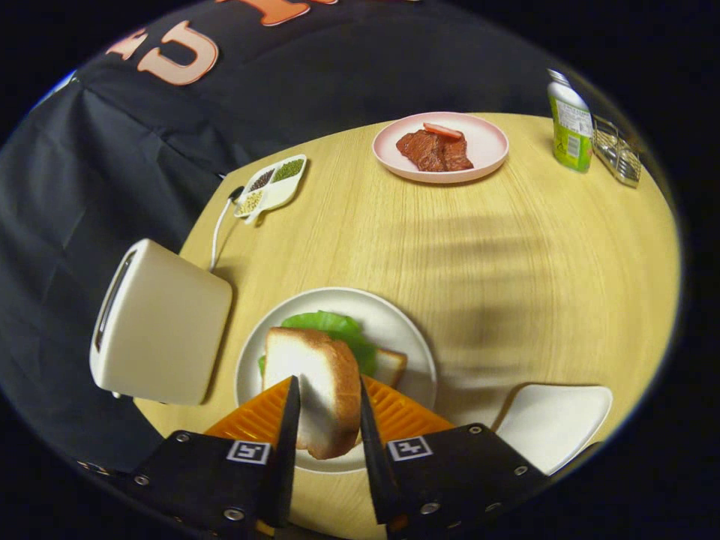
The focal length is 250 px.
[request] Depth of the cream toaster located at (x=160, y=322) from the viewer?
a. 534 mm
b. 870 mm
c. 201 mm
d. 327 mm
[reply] c. 201 mm
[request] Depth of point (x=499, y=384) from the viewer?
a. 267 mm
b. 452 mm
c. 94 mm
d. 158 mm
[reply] d. 158 mm
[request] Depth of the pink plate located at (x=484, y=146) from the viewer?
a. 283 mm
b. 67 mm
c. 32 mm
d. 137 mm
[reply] a. 283 mm
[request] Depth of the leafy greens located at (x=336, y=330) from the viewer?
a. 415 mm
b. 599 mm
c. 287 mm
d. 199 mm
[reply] d. 199 mm
